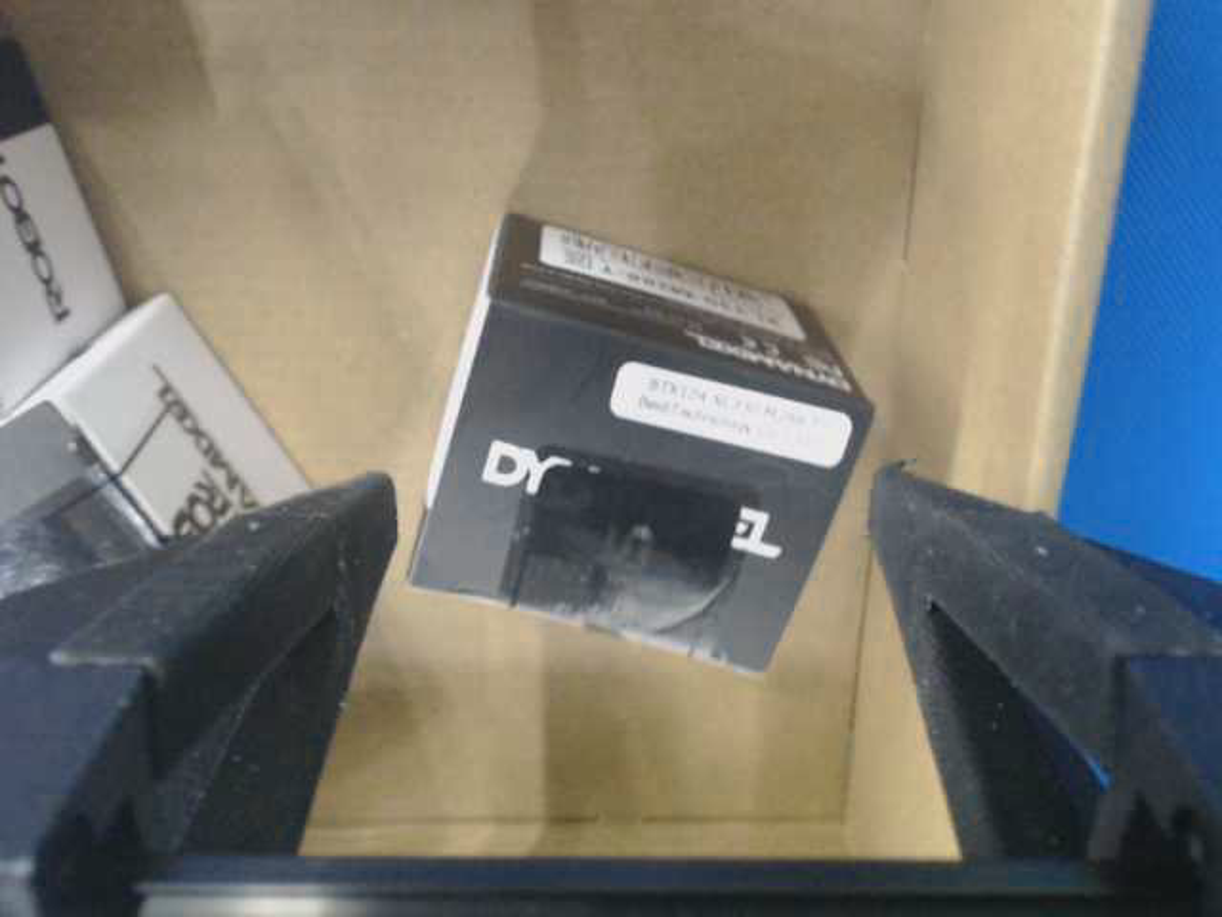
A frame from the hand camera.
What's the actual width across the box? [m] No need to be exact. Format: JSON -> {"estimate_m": 0.06}
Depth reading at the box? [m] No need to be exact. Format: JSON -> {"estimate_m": 0.18}
